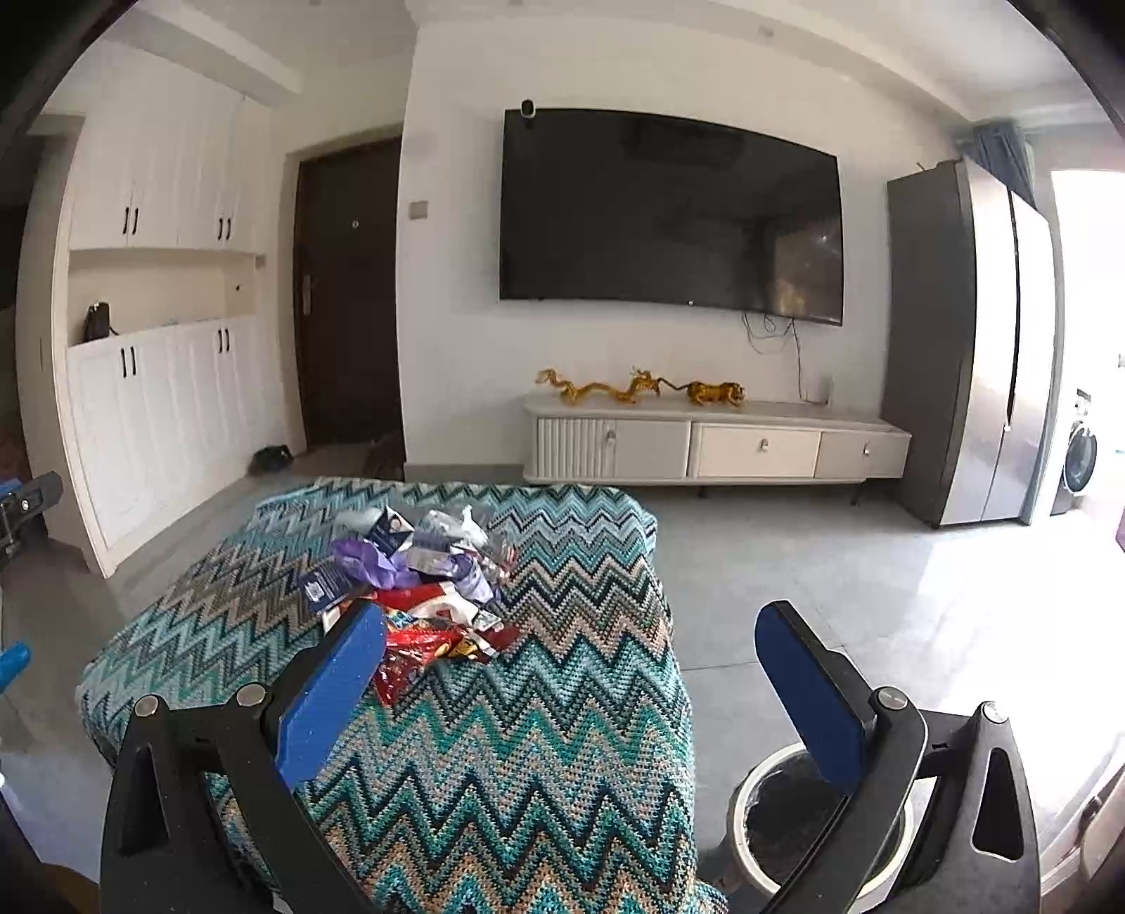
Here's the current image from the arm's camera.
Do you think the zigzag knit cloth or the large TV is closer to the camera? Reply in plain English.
The zigzag knit cloth is nearer.
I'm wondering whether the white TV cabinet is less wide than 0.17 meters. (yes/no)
no
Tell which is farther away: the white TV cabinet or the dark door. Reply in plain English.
It would be the dark door.
